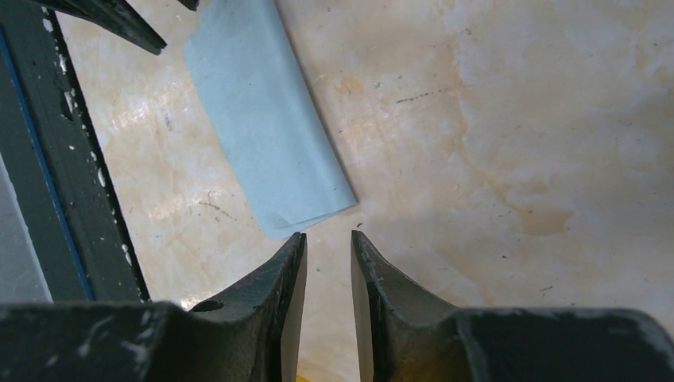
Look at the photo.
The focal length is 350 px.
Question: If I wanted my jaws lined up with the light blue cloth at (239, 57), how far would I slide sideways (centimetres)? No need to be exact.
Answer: 5cm to the left

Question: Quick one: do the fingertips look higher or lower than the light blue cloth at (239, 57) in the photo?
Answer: lower

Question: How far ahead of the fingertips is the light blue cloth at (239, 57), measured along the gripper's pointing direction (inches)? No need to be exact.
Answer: ~4in

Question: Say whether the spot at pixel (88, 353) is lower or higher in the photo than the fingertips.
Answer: lower

